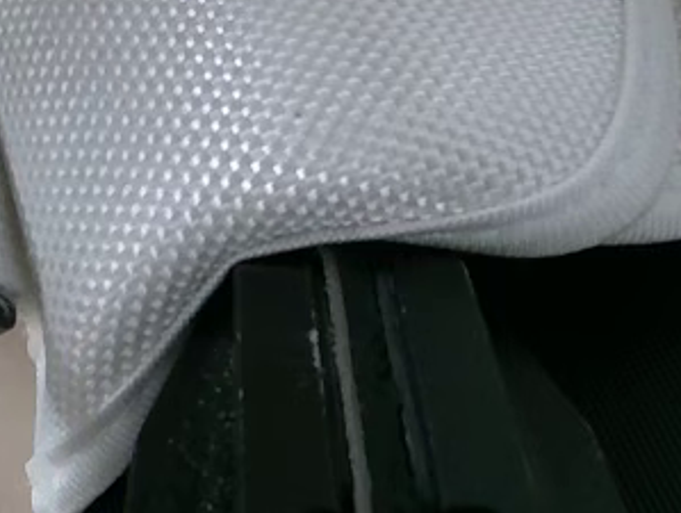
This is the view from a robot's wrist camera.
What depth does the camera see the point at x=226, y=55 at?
about 74 millimeters
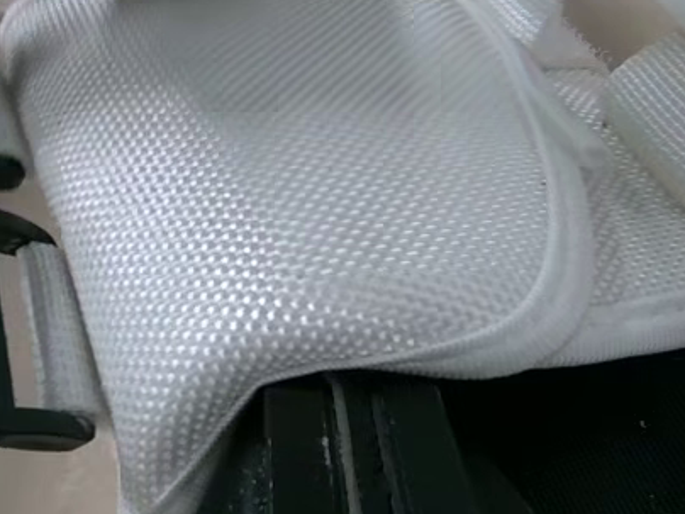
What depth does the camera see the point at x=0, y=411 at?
about 76 millimeters
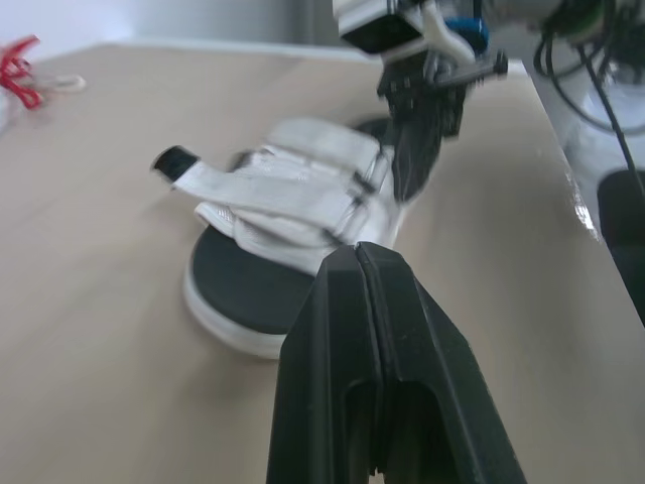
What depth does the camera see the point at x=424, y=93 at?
about 254 millimeters
